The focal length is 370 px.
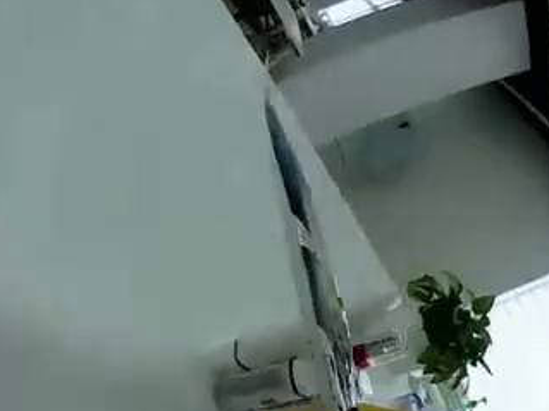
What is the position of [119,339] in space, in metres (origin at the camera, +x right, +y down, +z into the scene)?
(-0.113, 0.090, 0.229)

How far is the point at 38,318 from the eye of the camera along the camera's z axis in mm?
177

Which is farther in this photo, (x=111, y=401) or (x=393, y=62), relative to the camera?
(x=393, y=62)

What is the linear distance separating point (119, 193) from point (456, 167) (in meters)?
3.246

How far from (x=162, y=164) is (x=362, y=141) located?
11.478 ft

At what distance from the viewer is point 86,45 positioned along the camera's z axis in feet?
1.012

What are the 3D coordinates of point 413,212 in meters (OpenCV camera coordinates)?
(1.183, 0.050, 2.944)

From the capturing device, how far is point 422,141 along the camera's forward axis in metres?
3.308

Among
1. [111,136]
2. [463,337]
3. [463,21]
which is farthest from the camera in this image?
[463,21]

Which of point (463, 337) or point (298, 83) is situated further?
point (298, 83)

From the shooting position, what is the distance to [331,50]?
2604 mm

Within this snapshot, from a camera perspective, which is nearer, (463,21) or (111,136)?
(111,136)

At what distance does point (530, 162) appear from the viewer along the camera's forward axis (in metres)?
2.646

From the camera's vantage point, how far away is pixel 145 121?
37.0 cm

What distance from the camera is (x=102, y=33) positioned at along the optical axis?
1.105 feet

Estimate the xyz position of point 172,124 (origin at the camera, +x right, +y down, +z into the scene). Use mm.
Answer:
(-125, -98, 422)

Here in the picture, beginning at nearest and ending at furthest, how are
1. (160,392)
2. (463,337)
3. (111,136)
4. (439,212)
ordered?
1. (160,392)
2. (111,136)
3. (463,337)
4. (439,212)

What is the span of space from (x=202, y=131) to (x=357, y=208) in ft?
9.521

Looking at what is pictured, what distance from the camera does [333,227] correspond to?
100.2 centimetres

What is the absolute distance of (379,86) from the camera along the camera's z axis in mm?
2673

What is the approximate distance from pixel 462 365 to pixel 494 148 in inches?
105.17

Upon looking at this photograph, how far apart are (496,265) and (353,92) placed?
1738mm

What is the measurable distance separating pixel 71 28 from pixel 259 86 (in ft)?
1.951
